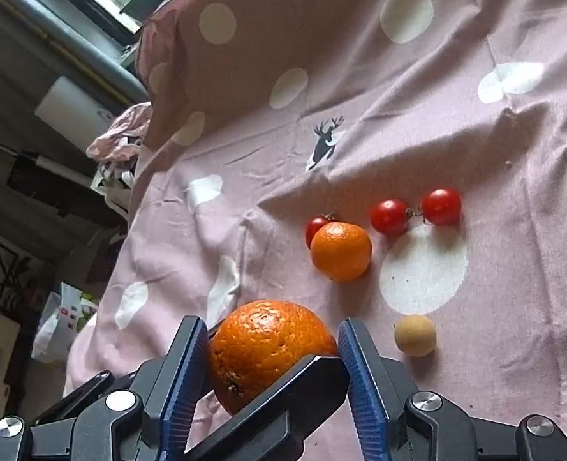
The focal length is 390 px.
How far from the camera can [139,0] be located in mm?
1175

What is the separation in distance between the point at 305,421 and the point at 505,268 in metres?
0.187

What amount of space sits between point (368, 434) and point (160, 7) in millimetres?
690

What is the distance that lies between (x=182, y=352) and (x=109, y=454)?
0.039 metres

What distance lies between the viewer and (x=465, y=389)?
199 millimetres

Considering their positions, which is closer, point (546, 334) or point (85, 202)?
point (546, 334)

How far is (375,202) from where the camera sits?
12.29 inches

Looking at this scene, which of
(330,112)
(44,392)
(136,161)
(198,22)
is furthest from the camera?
(44,392)

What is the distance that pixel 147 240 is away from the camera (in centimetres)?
54.2

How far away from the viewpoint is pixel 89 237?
1946 mm

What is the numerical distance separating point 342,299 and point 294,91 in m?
0.321

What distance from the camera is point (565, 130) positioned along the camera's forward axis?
200mm

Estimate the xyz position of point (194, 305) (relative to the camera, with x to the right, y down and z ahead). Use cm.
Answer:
(-9.1, 7.7, 39.4)

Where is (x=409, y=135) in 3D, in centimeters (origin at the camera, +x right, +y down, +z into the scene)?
(10.3, -7.8, 30.5)

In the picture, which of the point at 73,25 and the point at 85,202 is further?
the point at 85,202

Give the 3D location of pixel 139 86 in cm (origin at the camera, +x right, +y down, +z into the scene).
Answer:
(-46.4, -46.6, 115.7)

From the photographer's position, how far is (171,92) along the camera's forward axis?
63.9 cm

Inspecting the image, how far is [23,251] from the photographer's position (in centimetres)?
208.8

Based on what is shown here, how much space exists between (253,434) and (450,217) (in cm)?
22.1

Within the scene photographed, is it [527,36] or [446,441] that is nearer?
[446,441]

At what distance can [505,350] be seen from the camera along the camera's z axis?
0.636ft

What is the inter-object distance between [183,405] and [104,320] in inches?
19.16

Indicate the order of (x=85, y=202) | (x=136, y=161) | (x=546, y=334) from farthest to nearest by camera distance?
1. (x=85, y=202)
2. (x=136, y=161)
3. (x=546, y=334)
